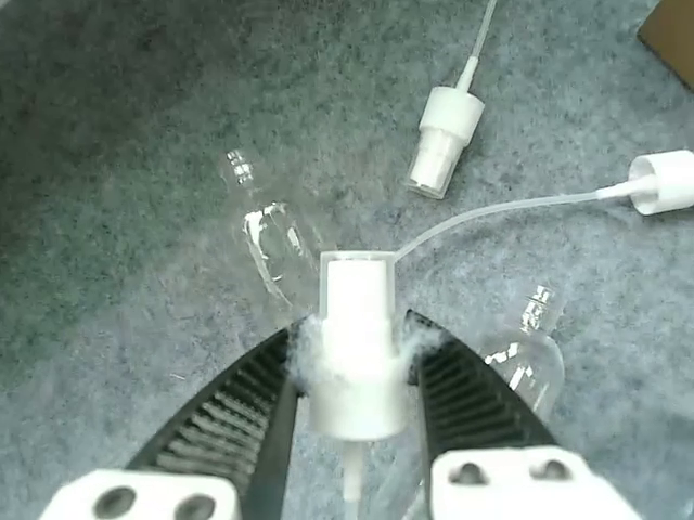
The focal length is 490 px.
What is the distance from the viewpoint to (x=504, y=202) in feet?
0.701

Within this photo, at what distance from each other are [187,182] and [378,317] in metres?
0.162

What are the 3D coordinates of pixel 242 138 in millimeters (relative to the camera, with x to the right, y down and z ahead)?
(-50, -59, 235)

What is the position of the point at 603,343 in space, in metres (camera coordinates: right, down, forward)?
(0.106, 0.035, 0.204)

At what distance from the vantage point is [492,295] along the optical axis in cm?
21.2

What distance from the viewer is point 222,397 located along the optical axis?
101mm

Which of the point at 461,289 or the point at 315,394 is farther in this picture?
the point at 461,289

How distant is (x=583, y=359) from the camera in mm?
205

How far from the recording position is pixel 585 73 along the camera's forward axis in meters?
0.211

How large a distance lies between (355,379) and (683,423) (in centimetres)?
16.4

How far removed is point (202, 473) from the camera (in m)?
0.084

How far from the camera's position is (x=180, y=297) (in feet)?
0.774

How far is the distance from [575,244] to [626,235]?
20 mm

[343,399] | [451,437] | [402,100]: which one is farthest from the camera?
[402,100]

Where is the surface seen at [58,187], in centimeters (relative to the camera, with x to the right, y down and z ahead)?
(-14.7, -3.7, 25.0)

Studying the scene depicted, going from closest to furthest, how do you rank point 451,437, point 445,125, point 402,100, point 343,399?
point 451,437 → point 343,399 → point 445,125 → point 402,100

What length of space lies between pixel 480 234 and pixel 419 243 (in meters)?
0.027

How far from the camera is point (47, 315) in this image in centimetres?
24.7

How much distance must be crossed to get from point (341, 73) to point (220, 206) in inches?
3.33

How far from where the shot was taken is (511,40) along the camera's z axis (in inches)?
8.53

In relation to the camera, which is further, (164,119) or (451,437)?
(164,119)

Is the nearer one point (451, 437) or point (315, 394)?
point (451, 437)

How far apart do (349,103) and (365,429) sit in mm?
162
